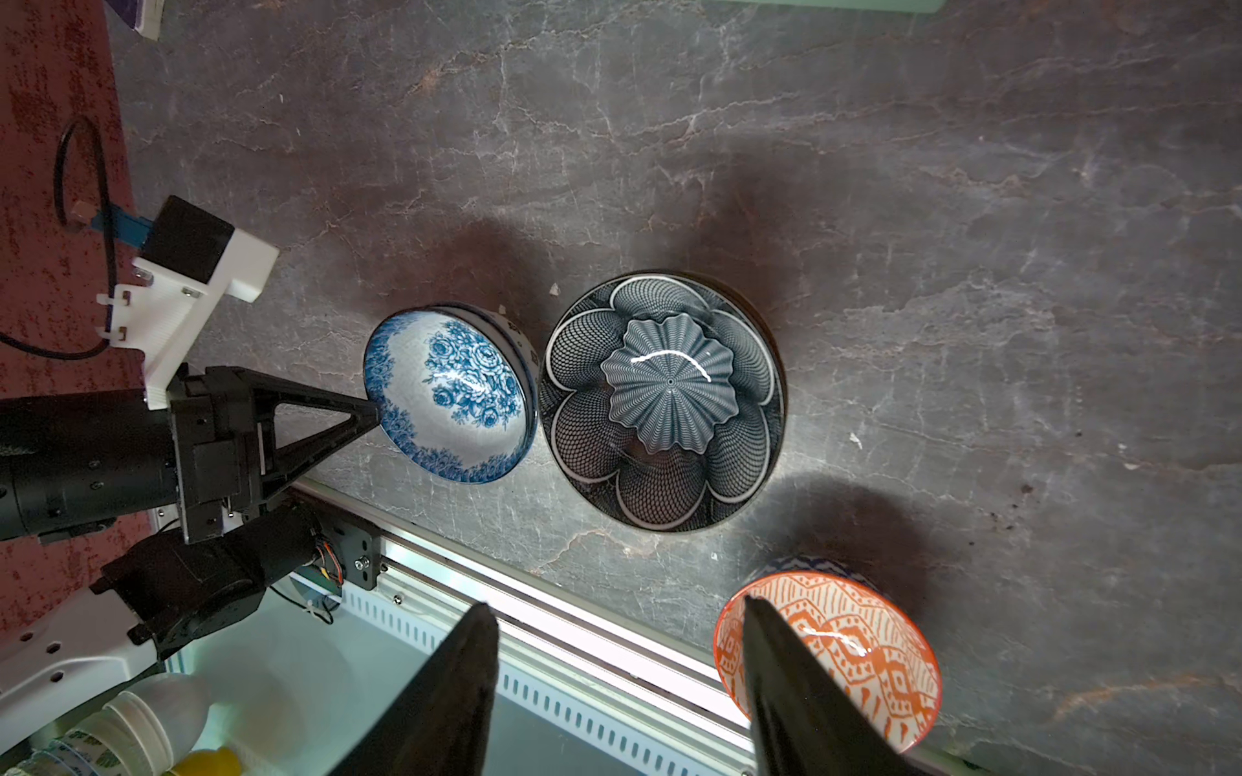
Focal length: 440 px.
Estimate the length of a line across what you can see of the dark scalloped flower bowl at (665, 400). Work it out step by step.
Real size ≈ 11.3 cm
Edges: (541, 380), (784, 423)
Apparent size = √((784 - 541)² + (423 - 380)²) = 247 px
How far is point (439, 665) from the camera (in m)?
0.075
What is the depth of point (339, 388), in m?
0.416
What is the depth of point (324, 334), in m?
0.407
